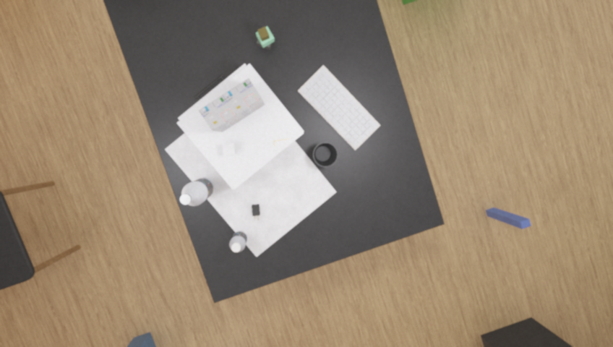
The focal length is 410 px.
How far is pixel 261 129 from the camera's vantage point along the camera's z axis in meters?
1.323

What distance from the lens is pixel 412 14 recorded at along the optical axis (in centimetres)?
230.8

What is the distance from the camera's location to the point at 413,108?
2.352 meters

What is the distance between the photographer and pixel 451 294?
8.063ft

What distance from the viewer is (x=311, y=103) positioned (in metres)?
1.483

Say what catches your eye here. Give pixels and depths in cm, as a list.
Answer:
- box [232, 106]: 111.9 cm
- bottle [238, 241]: 140.2 cm
- keyboard [339, 108]: 149.0 cm

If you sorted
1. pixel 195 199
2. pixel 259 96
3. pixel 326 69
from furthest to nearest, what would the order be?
pixel 326 69 > pixel 195 199 > pixel 259 96

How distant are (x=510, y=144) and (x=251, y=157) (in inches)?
68.76

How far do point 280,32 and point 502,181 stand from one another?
166.0cm

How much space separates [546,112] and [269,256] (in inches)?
74.25

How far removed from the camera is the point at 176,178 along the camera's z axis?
149.0 centimetres

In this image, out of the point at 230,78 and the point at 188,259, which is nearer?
the point at 230,78

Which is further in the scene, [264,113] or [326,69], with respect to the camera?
[326,69]

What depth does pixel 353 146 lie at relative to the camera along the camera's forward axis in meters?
1.504

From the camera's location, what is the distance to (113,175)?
7.497 feet

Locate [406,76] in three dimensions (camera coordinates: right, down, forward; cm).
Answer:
(56.9, -54.8, 233.5)

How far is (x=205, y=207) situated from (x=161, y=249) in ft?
3.262

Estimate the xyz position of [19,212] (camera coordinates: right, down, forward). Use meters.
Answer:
(-1.584, 0.214, 2.272)
